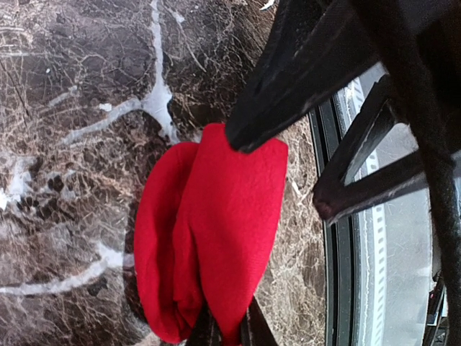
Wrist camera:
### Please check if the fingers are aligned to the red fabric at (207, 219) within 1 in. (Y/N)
N

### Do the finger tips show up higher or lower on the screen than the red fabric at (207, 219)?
lower

